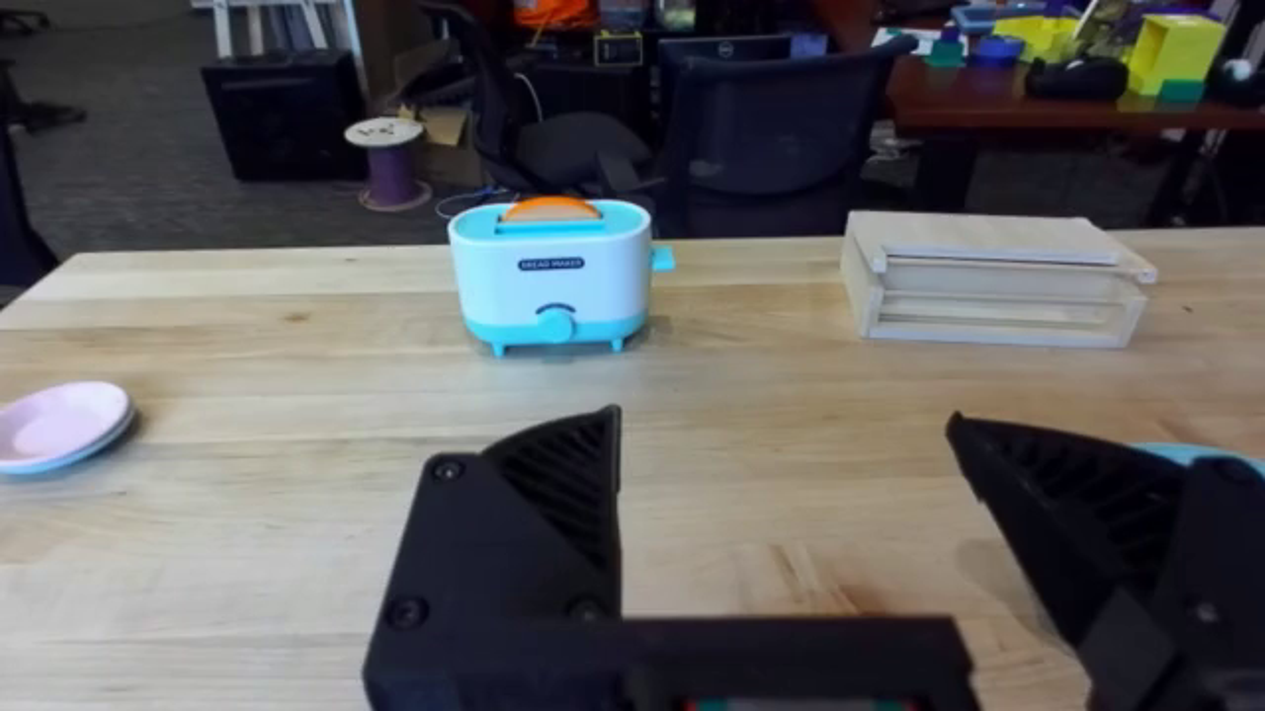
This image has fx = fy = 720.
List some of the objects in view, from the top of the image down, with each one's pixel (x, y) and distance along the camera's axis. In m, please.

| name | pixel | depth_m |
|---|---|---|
| yellow box | [1046, 38] | 1.603 |
| yellow box | [1167, 48] | 1.392 |
| black office chair | [754, 149] | 1.363 |
| cardboard box | [445, 155] | 3.228 |
| wire spool | [392, 186] | 3.071 |
| toy toaster | [536, 271] | 0.467 |
| wooden box | [935, 277] | 0.521 |
| pink plate | [56, 423] | 0.453 |

